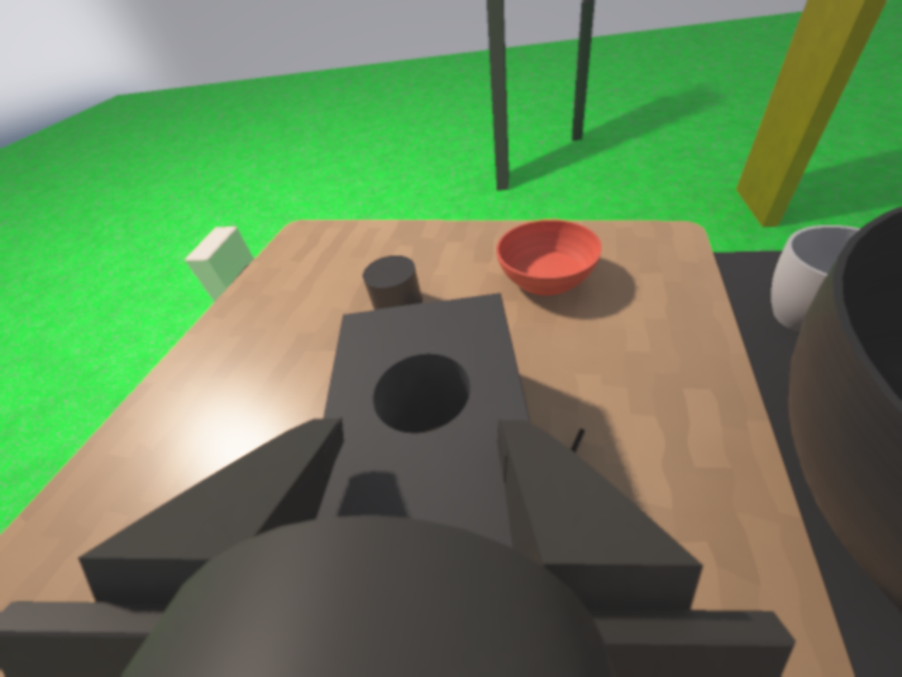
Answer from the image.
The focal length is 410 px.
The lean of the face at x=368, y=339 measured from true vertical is 90 deg.
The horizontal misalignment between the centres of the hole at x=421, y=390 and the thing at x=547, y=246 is 151 mm.
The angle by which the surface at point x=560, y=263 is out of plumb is 90 deg.
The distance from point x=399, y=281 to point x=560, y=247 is 119 mm.
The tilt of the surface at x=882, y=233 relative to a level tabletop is 89 deg.
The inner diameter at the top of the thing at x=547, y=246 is 63 mm.
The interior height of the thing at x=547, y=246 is 20 mm.
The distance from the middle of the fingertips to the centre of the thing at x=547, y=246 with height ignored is 171 mm.
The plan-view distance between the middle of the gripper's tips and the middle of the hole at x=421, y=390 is 24 mm.
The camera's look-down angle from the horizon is 45 deg.
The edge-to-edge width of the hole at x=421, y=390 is 38 mm.
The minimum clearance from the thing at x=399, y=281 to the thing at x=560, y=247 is 53 mm.
